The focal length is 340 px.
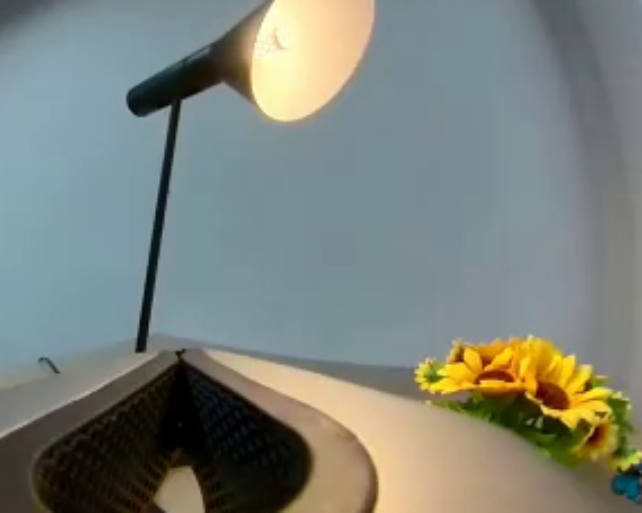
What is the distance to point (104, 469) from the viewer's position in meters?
0.069

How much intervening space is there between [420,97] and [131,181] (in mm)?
907

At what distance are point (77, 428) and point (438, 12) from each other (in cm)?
121.6

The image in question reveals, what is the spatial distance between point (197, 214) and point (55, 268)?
2.038ft

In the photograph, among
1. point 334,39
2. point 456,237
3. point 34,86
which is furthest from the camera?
point 34,86

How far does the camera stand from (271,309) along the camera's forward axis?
0.893 meters

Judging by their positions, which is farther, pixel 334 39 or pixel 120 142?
pixel 120 142

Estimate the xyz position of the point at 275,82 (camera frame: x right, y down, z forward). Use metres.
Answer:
(-0.031, -0.150, 0.273)

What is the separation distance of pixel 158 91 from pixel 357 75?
718 mm

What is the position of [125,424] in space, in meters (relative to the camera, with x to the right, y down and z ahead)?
(-0.046, 0.046, 0.076)

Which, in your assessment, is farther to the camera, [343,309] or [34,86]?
[34,86]

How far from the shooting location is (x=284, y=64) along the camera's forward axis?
26.7 cm

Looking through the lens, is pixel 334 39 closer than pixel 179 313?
Yes

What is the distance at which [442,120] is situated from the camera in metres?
0.899

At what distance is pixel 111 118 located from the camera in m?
0.974

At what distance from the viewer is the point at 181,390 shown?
101mm

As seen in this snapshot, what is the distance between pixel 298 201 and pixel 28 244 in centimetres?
106.4

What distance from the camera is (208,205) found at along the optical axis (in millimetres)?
915

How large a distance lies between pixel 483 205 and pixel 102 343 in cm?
117.3

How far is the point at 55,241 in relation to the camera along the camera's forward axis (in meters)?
0.982

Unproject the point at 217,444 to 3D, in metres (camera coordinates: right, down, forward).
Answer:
(-0.026, 0.055, 0.093)

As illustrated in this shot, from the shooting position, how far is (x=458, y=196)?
888mm

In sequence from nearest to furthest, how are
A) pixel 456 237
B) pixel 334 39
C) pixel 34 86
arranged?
pixel 334 39 < pixel 456 237 < pixel 34 86
